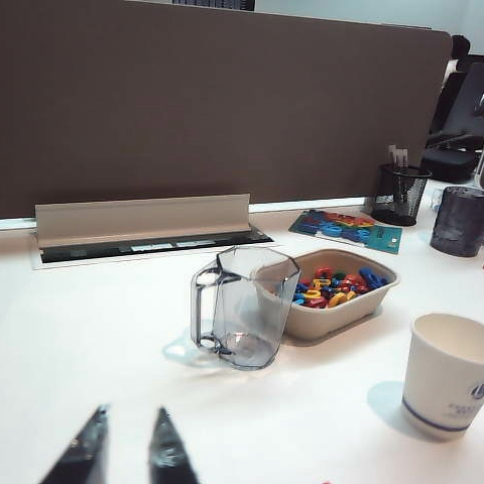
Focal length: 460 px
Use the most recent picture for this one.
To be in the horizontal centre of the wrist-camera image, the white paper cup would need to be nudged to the left.
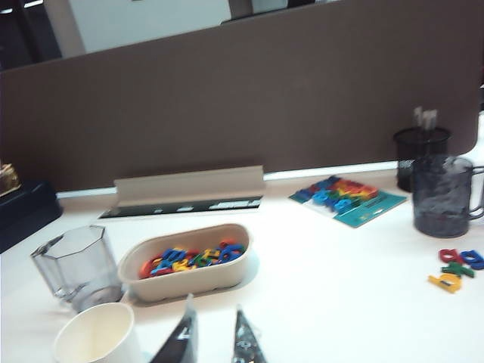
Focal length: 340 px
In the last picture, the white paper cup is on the left.
